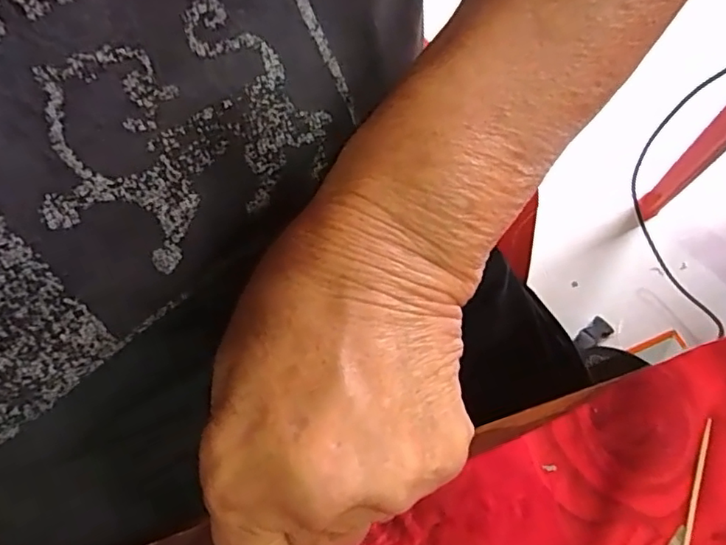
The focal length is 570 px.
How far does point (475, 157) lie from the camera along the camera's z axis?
164 mm

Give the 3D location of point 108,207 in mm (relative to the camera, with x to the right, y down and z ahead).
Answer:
(-67, -17, 158)

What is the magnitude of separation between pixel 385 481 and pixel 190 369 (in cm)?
9.3

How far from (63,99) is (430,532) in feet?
0.628

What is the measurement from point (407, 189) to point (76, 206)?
0.284 feet

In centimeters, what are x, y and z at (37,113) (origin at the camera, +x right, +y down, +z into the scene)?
(-7.3, -3.6, 13.6)

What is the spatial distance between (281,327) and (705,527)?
18.6 centimetres

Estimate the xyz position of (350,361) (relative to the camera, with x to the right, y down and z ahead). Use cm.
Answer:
(-0.3, 2.4, 15.5)

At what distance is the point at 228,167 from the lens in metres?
0.175

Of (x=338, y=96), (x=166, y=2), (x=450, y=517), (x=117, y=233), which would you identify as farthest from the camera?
(x=450, y=517)

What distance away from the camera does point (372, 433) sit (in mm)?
149

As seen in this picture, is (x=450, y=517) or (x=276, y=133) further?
(x=450, y=517)

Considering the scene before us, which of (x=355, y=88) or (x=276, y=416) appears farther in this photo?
(x=355, y=88)

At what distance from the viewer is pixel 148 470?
0.218m

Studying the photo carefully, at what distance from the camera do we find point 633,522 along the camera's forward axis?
8.20 inches

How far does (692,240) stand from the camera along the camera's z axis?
2.697 feet

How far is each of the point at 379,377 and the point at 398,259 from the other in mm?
34

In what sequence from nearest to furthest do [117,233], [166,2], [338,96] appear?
[166,2] → [117,233] → [338,96]

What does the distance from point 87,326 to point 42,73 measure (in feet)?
0.234

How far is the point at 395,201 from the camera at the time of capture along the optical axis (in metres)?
0.163

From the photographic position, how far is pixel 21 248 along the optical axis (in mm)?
147

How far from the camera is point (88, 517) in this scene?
0.703 ft
